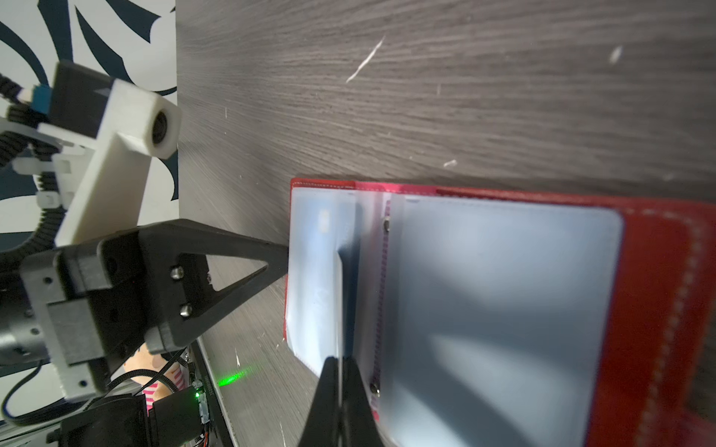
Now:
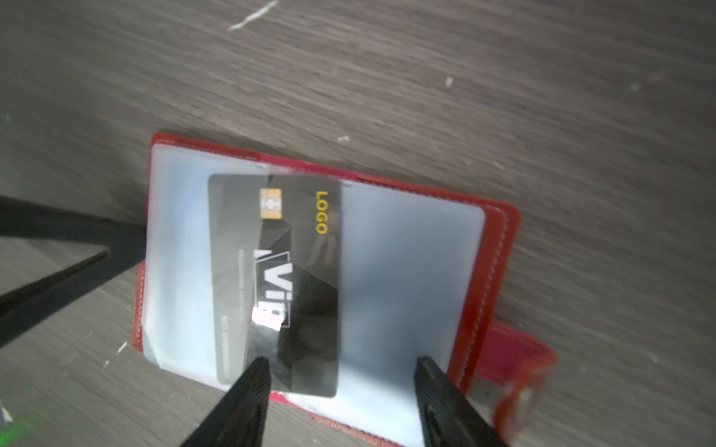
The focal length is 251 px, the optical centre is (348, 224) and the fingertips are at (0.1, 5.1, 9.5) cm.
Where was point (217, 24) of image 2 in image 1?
[338, 80]
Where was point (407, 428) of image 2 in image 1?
out of view
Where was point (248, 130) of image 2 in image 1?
[360, 166]
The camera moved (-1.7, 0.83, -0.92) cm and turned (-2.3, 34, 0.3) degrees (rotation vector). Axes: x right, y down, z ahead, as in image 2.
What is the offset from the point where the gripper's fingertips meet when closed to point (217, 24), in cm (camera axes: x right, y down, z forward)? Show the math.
In image 1: (338, 80)
Lens distortion: small
Corrected for the turn = (338, 80) rotated by (2.3, -34, -0.3) degrees = (160, 29)
Disparity in x = 160 - 217 = -57 px
Pixels from centre = 160 - 348 = -188 px
Depth = (focal length * move right - pixels from centre * move ahead) / disparity = (251 * (-1.7) - (-188) * (-0.92)) / (-57) = (-426.7 - 172.96) / (-57) = -599.66 / (-57) = 10.5 cm
Right of the camera: about -5.5 cm
Down from the camera: about -7.9 cm
Offset = (right, down, depth) - fingertips = (-5.5, -7.9, 10.5) - (0.1, 5.1, 9.5) = (-5.6, -13.0, 1.0) cm
Between the fingers? no
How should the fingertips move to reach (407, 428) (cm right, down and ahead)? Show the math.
In image 1: out of view, so can't triangulate
Estimated depth: about 10.0 cm
Right of the camera: about 2.3 cm
Down from the camera: about 7.6 cm
Offset = (right, down, depth) - fingertips = (2.3, 7.6, 10.0) - (0.1, 5.1, 9.5) = (2.2, 2.5, 0.5) cm
Between the fingers? no
